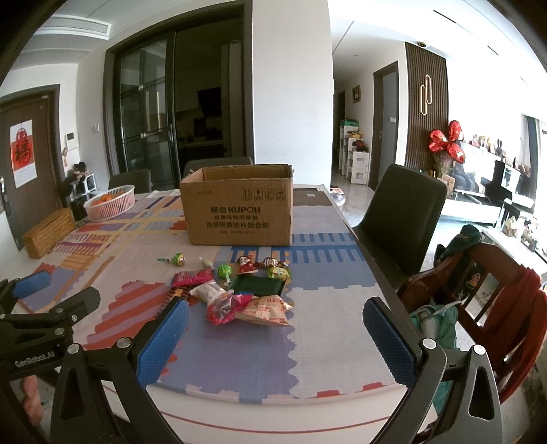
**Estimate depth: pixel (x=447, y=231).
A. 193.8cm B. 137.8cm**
A

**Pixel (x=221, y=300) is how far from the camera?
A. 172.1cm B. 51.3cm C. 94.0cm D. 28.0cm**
D

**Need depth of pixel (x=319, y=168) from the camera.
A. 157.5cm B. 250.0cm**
A

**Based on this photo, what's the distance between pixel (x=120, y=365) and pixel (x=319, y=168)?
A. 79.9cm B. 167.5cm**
B

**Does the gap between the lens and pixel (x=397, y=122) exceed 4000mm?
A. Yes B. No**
B

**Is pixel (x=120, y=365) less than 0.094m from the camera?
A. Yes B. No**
A

